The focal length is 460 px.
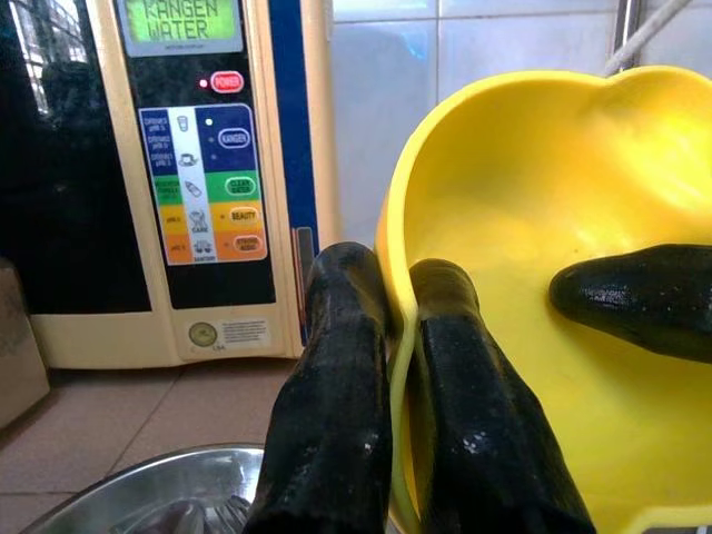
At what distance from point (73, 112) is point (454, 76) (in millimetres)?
327

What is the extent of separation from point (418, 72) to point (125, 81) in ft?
0.888

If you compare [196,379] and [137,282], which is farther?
[196,379]

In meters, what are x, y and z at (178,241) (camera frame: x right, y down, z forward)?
(-0.120, -0.016, 0.293)

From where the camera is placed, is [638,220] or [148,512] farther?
[148,512]

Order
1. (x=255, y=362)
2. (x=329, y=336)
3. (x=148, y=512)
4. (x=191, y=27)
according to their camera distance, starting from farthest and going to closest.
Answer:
(x=255, y=362) > (x=191, y=27) > (x=148, y=512) > (x=329, y=336)

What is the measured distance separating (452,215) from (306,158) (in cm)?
17.0

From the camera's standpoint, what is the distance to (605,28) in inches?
17.09

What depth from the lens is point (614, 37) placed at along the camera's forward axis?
1.385 feet

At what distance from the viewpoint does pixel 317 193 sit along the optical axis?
0.294 m

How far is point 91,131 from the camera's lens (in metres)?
0.272

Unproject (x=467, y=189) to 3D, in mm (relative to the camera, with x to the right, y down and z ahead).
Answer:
(33, -24, 139)

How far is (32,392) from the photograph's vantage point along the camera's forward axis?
0.955 ft

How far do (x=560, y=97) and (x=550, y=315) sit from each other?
0.067 metres

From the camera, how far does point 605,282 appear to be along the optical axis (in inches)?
5.21

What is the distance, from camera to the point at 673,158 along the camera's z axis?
0.149 metres

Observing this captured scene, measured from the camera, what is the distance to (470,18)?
42.4 cm

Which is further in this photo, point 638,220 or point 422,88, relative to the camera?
point 422,88

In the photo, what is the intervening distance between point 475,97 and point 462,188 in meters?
0.032

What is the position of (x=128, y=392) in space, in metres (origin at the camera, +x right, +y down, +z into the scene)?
(-0.170, 0.092, 0.325)

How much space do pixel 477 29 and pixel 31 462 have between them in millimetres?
489

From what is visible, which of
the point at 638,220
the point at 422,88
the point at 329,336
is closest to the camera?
the point at 329,336

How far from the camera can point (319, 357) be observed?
6.4cm
